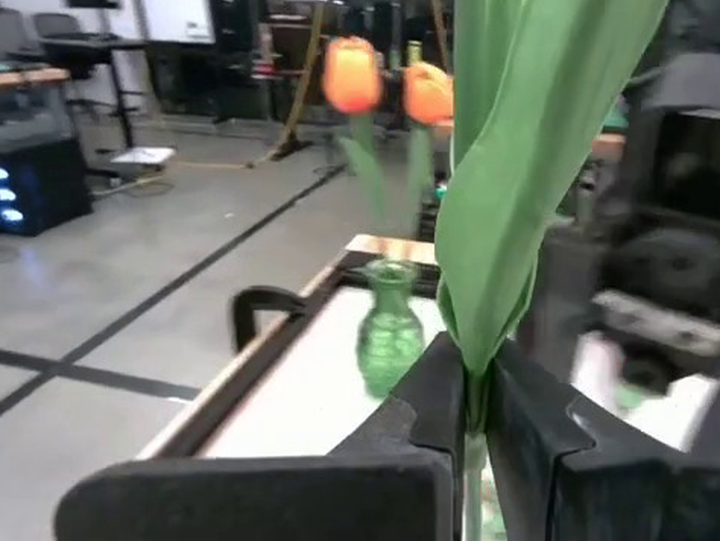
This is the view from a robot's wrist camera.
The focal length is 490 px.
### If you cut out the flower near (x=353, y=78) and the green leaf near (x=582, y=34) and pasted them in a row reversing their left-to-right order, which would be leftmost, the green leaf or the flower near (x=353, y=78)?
The green leaf

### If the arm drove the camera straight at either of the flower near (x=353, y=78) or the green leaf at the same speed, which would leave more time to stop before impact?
The flower

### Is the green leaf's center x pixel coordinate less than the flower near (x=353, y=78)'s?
No

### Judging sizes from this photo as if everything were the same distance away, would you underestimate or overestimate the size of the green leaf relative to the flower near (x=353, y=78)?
Overestimate

